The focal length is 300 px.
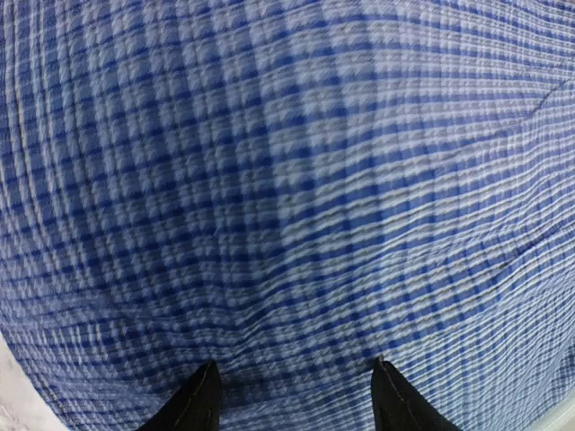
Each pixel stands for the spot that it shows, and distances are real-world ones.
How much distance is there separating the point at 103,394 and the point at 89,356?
20 millimetres

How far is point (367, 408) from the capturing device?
0.108 meters

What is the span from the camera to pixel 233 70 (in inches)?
2.75

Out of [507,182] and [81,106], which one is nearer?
[81,106]

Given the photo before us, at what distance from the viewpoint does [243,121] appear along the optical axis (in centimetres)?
7.4

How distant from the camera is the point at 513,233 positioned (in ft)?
0.336

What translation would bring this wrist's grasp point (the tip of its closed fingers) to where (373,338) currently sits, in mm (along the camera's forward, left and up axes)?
(7, -28, 11)

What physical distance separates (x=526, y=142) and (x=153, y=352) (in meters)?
0.157

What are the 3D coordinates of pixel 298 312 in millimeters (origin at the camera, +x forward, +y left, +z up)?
(92, -2, -28)

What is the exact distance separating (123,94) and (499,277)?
0.146m

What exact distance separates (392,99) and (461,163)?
0.108 ft

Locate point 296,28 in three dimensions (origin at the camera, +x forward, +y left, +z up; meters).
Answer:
(0.069, -0.001, 0.051)

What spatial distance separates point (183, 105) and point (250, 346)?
74 mm

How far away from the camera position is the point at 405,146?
84mm

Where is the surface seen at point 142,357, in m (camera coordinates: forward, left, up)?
(0.086, 0.051, -0.046)

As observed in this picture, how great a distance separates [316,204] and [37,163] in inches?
3.27

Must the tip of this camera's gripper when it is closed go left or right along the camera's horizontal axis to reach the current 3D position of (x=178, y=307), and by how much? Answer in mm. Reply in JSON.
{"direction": "left", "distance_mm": 35}

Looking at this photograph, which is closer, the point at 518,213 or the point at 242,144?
the point at 242,144

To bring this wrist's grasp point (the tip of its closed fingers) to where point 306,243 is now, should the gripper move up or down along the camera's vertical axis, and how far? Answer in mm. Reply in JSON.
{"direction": "up", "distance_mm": 47}

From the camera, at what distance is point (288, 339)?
3.68 inches

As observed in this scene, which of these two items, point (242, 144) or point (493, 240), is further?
point (493, 240)

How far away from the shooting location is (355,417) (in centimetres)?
10.8

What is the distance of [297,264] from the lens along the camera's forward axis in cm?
8.7

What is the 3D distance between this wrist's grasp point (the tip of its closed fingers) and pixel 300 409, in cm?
2.2

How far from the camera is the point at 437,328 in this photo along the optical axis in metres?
0.104
